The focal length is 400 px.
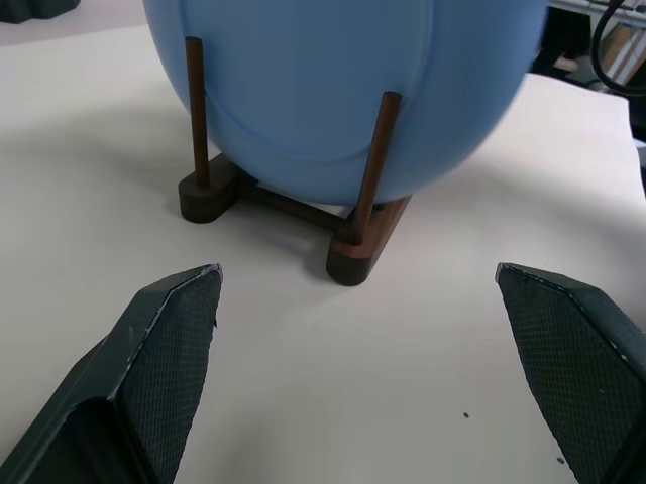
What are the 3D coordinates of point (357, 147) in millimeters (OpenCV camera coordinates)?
(15, -43, 181)

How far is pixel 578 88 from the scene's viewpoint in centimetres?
59.8

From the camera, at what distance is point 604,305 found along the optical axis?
7.1 cm

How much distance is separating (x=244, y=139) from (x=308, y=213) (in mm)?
55

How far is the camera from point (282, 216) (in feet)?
0.804

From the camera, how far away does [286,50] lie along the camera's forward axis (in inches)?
6.60

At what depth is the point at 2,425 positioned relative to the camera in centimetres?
12.7

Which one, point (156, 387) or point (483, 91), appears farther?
point (483, 91)

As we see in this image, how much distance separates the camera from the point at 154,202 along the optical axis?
0.236 meters

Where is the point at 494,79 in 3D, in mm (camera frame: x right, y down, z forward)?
(66, -64, 154)

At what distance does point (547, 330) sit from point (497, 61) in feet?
0.370

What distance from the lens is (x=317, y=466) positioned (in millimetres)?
127

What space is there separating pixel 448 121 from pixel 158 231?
0.158 m

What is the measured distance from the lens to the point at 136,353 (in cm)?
6.1

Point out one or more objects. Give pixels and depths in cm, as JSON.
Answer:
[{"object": "blue plate", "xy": [333, 92], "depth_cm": 17.0}]

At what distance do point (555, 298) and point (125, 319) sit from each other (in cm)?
7.9

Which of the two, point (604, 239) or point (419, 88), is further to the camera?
point (604, 239)

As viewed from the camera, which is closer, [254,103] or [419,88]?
[419,88]
